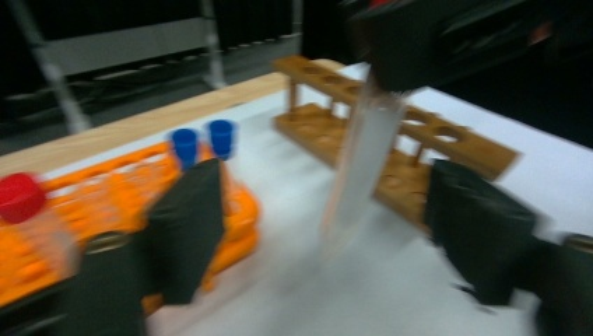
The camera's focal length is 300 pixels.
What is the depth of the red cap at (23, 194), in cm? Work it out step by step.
Actual span ≈ 2.1 cm
Opposite edges: (23, 172), (23, 221)
Apparent span = 221 - 172 = 49 px
Distance from the camera = focal length · actual span / apparent span = 300 · 2.1 / 49 = 12.9 cm
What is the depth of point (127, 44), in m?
1.472
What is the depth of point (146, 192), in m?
0.223
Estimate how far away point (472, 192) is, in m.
0.076
